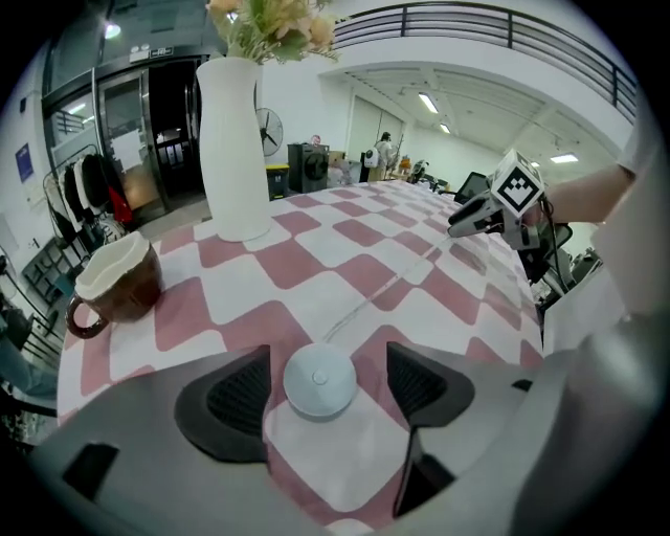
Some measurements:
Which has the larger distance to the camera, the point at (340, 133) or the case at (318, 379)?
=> the point at (340, 133)
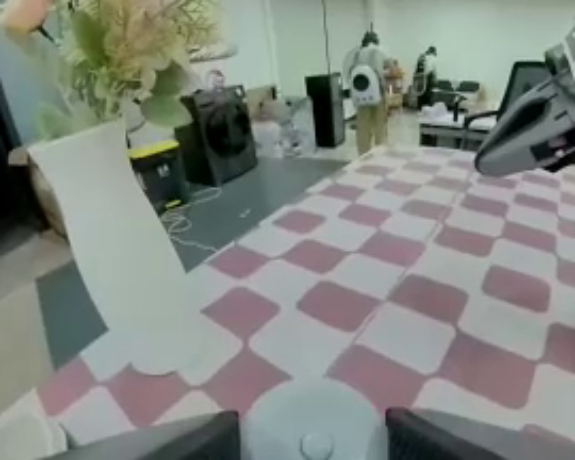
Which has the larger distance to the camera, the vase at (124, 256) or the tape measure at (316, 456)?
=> the vase
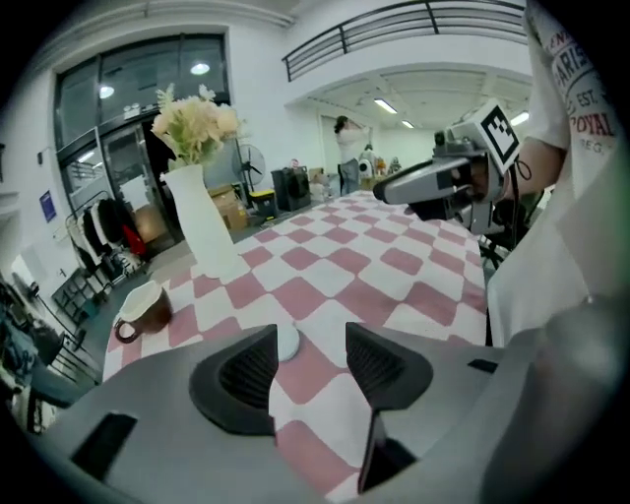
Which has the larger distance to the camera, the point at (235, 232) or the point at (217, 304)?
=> the point at (235, 232)
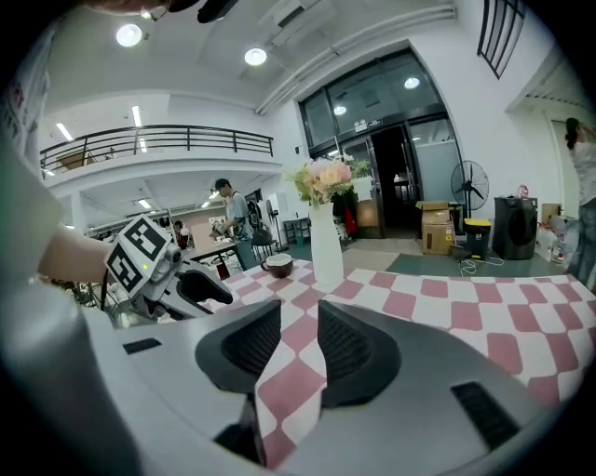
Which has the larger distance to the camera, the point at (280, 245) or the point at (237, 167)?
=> the point at (280, 245)
